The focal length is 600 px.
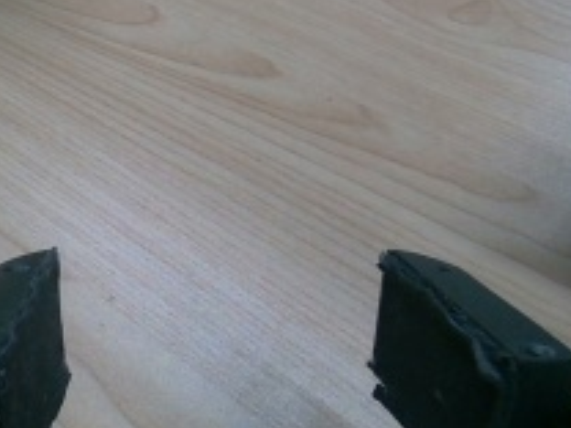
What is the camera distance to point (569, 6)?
21.9cm

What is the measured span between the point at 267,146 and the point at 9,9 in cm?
11.7

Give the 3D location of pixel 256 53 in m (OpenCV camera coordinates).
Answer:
(-0.011, -0.053, 0.204)

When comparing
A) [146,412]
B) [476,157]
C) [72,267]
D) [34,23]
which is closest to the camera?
[146,412]

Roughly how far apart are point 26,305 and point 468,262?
12.0 cm

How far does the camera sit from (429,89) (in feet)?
0.65

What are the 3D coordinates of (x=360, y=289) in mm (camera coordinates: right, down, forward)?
(19, 20, 159)

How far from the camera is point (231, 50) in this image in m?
0.20

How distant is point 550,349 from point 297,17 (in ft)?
0.54

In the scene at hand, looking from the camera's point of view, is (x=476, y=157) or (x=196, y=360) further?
(x=476, y=157)

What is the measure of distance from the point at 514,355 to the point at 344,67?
5.66 inches

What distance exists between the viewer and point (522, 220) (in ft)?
0.57

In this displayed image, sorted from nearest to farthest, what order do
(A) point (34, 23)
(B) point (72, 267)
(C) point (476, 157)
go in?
(B) point (72, 267)
(C) point (476, 157)
(A) point (34, 23)

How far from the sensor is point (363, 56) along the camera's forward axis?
20.5 cm

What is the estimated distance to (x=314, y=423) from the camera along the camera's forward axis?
13.9 cm

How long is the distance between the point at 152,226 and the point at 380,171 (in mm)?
67

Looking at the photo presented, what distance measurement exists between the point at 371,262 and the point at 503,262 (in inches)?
1.29

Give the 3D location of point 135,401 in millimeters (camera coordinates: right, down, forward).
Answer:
(-36, 46, 138)

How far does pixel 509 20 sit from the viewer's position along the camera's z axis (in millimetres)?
215

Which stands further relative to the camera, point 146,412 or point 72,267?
point 72,267

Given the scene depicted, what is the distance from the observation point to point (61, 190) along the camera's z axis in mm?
170

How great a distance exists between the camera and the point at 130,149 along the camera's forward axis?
18.0 centimetres
